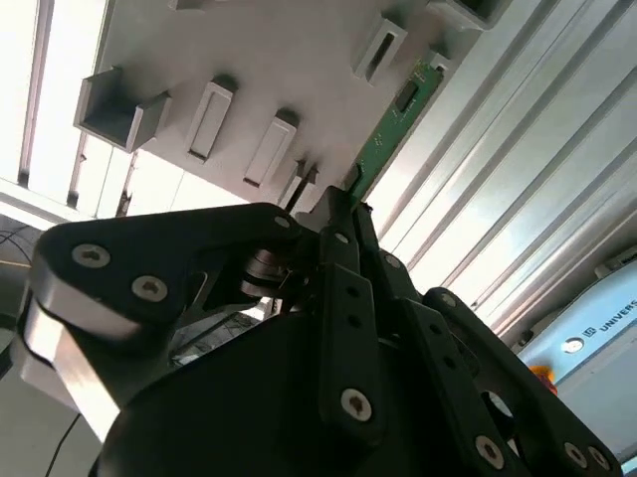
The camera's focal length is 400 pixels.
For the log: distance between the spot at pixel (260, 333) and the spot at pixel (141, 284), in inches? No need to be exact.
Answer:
Around 1 in.
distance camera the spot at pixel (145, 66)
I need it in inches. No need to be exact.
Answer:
Around 10 in.
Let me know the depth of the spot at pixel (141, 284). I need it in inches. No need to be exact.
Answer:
Around 3 in.
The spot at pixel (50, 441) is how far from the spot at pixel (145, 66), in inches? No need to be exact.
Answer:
Around 64 in.
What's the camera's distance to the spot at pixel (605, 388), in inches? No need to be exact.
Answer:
Around 15 in.
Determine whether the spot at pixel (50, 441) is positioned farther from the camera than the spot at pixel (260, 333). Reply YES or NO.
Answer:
YES.
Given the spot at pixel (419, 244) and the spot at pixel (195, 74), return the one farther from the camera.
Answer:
The spot at pixel (419, 244).
